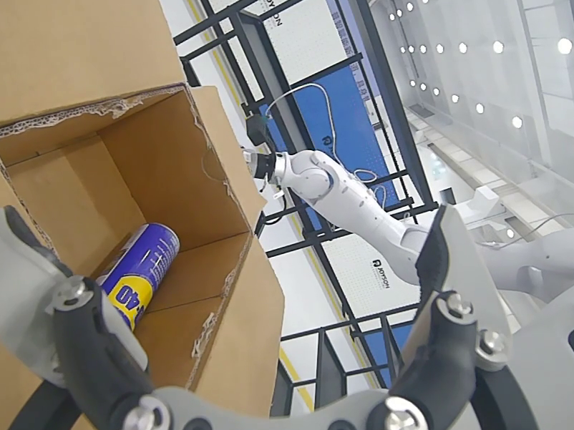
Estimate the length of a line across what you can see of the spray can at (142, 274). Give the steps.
Real span ≈ 5.3 cm
Edge pixels: (118, 259), (159, 284)
Span in the image = √((159 - 118)² + (284 - 259)²) = 48 px
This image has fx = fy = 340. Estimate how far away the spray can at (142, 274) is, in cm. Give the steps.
Depth = focal length × real span / span in the image = 340 × 5.3 / 48 = 37.5 cm
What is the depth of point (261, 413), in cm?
34.1
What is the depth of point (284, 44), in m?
2.957
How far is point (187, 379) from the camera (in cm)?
26.8
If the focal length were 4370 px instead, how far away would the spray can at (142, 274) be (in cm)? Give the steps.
Depth = focal length × real span / span in the image = 4370 × 5.3 / 48 = 482.5 cm
